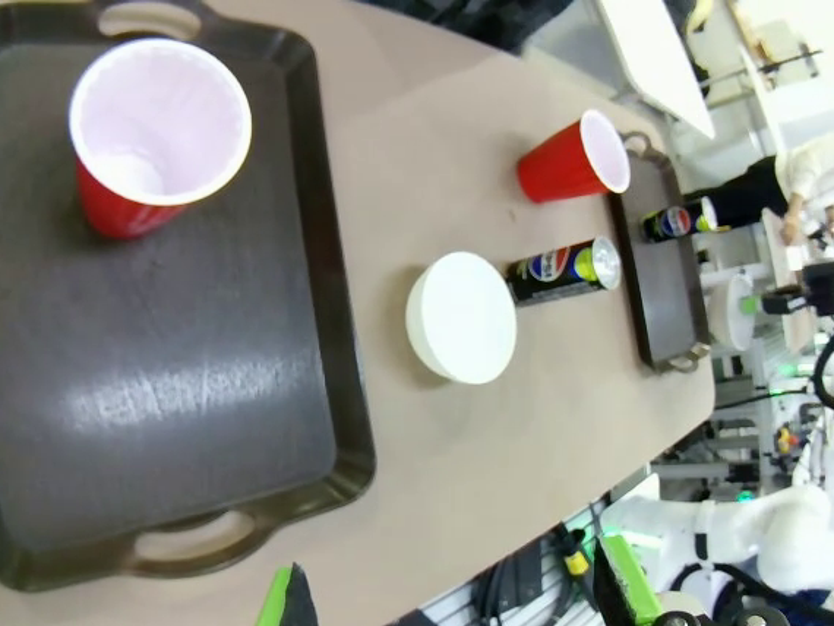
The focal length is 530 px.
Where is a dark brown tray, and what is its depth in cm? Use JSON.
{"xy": [663, 274], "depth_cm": 86.0}
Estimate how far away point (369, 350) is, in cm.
43.4
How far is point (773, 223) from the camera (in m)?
1.971
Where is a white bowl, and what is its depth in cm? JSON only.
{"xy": [461, 307], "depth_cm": 44.5}
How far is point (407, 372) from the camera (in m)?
0.459
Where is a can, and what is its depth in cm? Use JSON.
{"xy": [588, 266], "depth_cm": 47.7}
